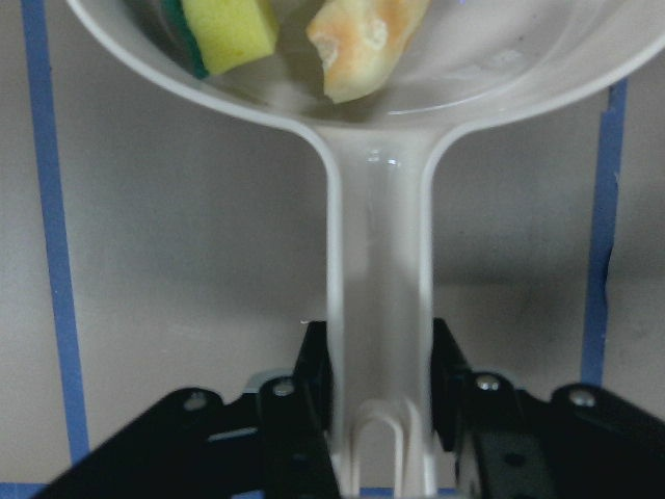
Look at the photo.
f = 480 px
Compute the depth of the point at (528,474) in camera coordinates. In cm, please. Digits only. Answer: 8
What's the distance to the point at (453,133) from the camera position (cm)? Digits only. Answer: 14
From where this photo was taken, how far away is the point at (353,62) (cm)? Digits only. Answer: 17
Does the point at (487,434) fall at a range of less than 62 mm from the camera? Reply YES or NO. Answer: NO
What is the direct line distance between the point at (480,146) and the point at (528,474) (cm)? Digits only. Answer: 15
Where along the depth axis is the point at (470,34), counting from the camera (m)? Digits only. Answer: 0.18
